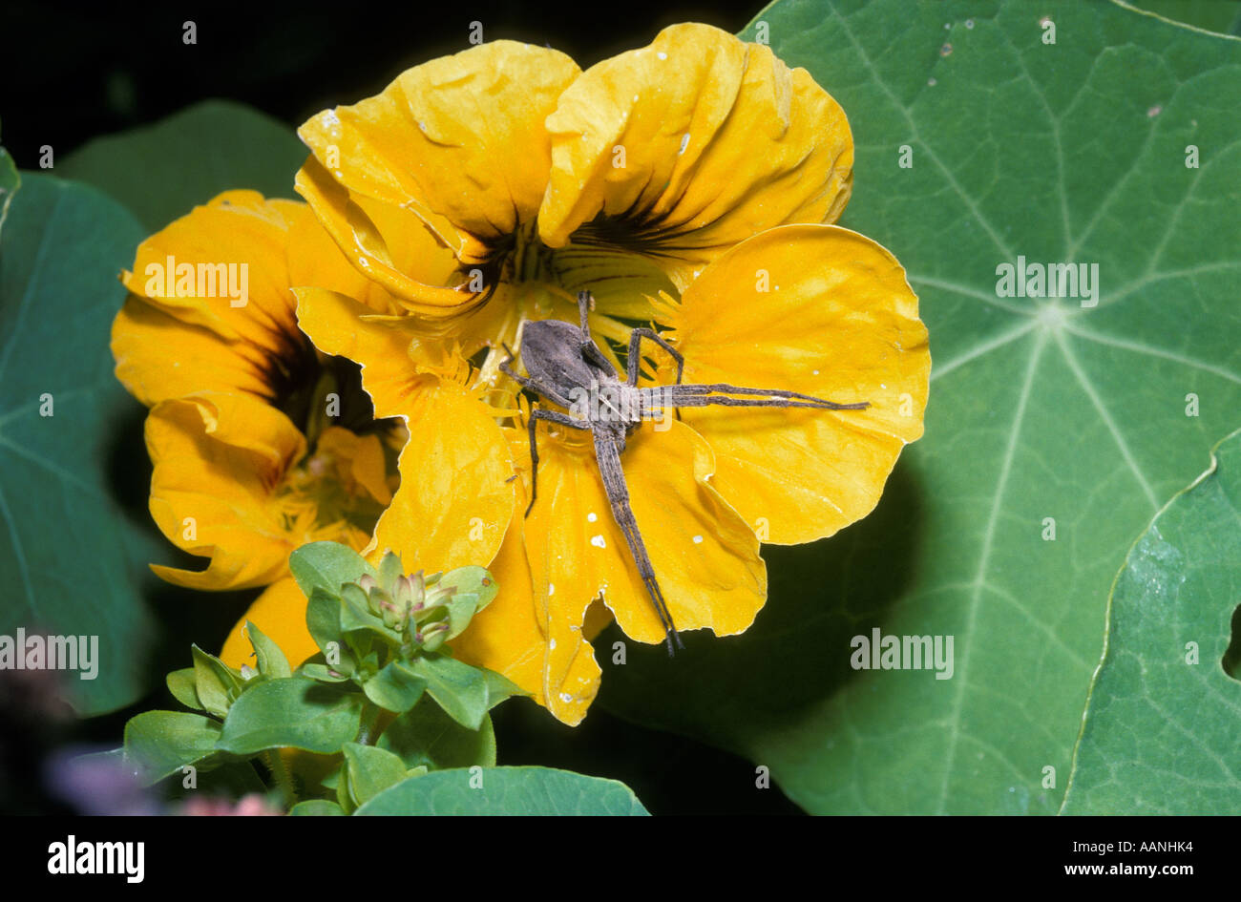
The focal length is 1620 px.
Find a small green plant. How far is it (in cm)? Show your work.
Position in the image: (336, 691)
Edges: (128, 762), (493, 595)
Size in the image = √((493 − 128)² + (762 − 595)²) = 401 px
Real size ≈ 3.2 cm
Depth = focal length × real size / size in the image = 1620 × 3.2 / 401 = 12.9 cm
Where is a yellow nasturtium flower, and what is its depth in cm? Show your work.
Position in the image: (645, 248)
Edges: (512, 45), (720, 630)
Size in the image = √((720 − 512)² + (630 − 45)²) = 621 px
Real size ≈ 5.5 cm
Depth = focal length × real size / size in the image = 1620 × 5.5 / 621 = 14.3 cm
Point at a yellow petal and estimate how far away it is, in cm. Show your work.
Position in the image: (805, 350)
Edges: (802, 226), (809, 538)
Size in the image = √((809 − 802)² + (538 − 226)²) = 312 px
Real size ≈ 2.8 cm
Depth = focal length × real size / size in the image = 1620 × 2.8 / 312 = 14.5 cm
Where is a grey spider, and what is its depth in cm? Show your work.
Position in the image: (620, 410)
Edges: (522, 329), (682, 644)
Size in the image = √((682 − 522)² + (644 − 329)²) = 353 px
Real size ≈ 3.3 cm
Depth = focal length × real size / size in the image = 1620 × 3.3 / 353 = 15.1 cm
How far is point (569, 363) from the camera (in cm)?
15.3
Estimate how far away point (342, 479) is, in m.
0.163
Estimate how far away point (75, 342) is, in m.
0.183
